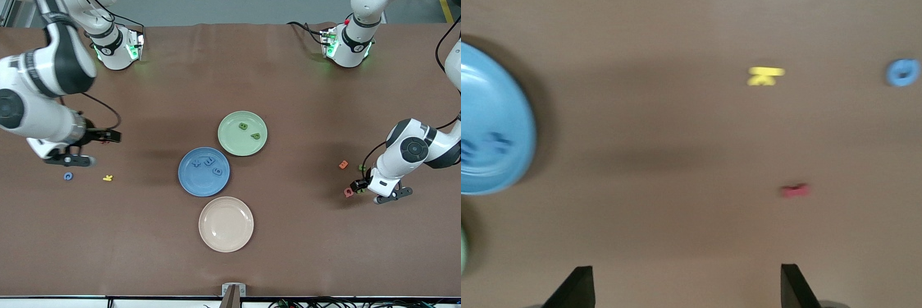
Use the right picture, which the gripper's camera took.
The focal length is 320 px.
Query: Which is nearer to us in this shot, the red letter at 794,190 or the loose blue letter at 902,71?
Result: loose blue letter
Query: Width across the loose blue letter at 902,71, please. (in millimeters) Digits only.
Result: 38
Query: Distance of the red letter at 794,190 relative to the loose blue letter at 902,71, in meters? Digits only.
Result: 0.193
